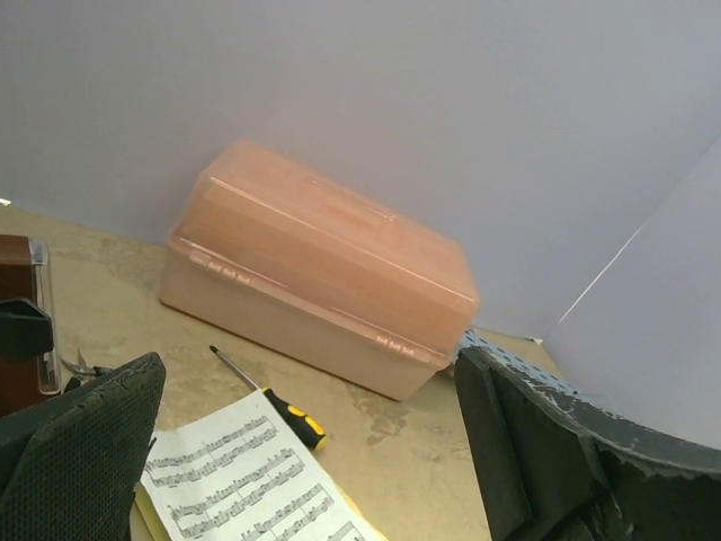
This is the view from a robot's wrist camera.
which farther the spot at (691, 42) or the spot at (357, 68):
spot at (691, 42)
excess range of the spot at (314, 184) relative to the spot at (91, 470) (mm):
611
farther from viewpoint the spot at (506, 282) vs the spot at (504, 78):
spot at (506, 282)
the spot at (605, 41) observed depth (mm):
795
